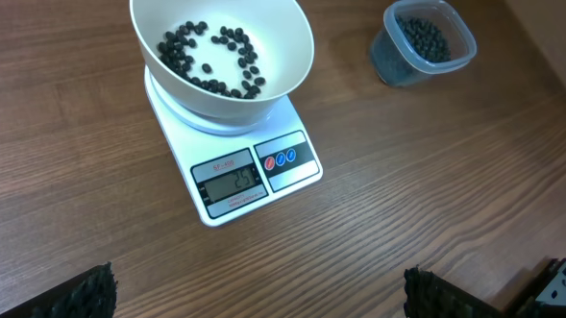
what move, relative to the hand itself, reaches the bowl at pixel (x=273, y=22)
Report lengths in millimetres. A rough figure will do.
7 right; 71 up; 302 forward
